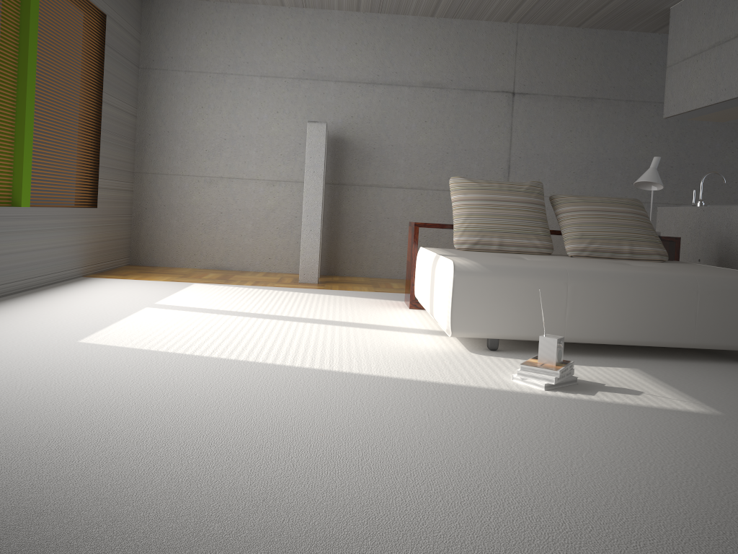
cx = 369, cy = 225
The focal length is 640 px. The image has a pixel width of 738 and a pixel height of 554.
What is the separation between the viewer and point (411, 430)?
2292 mm

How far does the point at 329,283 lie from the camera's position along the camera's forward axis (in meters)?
6.80

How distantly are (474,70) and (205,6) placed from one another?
3.26m

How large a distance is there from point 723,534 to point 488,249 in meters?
3.36

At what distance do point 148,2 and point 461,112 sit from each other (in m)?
3.90

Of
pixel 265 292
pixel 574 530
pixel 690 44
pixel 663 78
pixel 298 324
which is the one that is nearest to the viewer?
pixel 574 530

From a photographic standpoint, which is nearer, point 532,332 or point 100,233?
point 532,332

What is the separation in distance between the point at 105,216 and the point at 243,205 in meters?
1.56

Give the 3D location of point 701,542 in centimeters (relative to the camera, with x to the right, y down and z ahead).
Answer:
(83, 79, 159)

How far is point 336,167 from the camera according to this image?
7.59 meters

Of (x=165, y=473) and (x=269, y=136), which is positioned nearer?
(x=165, y=473)

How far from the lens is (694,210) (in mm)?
6142

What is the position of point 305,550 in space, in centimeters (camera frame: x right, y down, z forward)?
(-14, 73, 144)

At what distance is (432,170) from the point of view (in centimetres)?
764

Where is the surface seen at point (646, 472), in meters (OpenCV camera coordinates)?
(0.88, 0.78, 2.02)

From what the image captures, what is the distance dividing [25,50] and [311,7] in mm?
3503

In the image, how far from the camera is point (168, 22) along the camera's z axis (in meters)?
7.46

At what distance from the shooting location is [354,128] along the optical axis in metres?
7.59

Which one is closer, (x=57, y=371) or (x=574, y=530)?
(x=574, y=530)

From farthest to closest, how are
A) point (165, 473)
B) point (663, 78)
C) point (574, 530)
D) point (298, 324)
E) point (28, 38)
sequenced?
1. point (663, 78)
2. point (28, 38)
3. point (298, 324)
4. point (165, 473)
5. point (574, 530)

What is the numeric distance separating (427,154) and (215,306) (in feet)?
12.0

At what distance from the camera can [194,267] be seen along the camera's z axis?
7.54m

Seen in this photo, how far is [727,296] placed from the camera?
12.2ft
